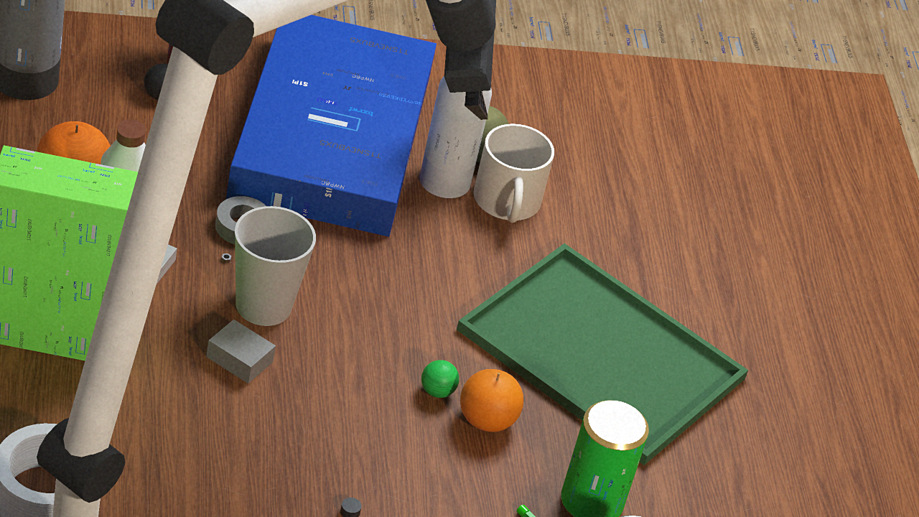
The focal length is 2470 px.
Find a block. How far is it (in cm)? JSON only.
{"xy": [240, 351], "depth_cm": 256.0}
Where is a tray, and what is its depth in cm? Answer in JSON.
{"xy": [602, 346], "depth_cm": 268.9}
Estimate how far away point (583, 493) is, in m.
2.475
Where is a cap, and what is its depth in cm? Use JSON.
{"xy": [350, 508], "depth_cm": 244.9}
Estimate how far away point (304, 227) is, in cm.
260.3
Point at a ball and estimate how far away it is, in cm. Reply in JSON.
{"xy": [440, 378], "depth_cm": 256.7}
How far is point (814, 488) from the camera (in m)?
2.593
